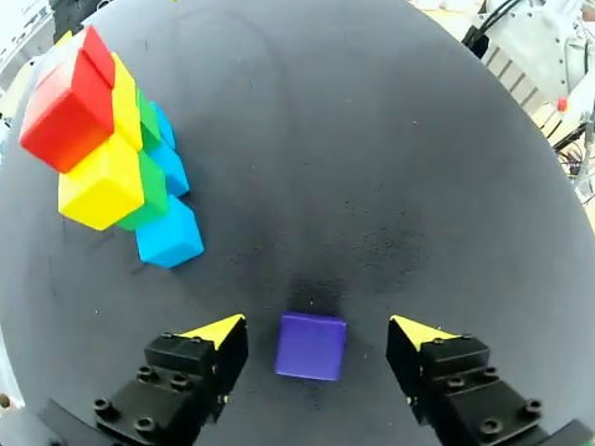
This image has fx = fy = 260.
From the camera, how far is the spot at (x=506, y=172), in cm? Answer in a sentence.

The estimated depth of the spot at (x=506, y=172) from the camera is 16.4 centimetres.

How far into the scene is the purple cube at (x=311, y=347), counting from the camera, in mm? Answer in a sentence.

The purple cube at (x=311, y=347) lies at roughly 111 millimetres from the camera.

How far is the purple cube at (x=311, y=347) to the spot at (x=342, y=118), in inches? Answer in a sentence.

The spot at (x=342, y=118) lies at a distance from the purple cube at (x=311, y=347) of about 6.0 inches.

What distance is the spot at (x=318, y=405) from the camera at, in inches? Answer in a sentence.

The range from the camera to the spot at (x=318, y=405) is 5.0 inches.

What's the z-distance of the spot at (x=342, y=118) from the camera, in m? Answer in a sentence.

Relative to the camera, the spot at (x=342, y=118) sits at a depth of 0.180 metres.

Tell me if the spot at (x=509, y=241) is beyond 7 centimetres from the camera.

yes

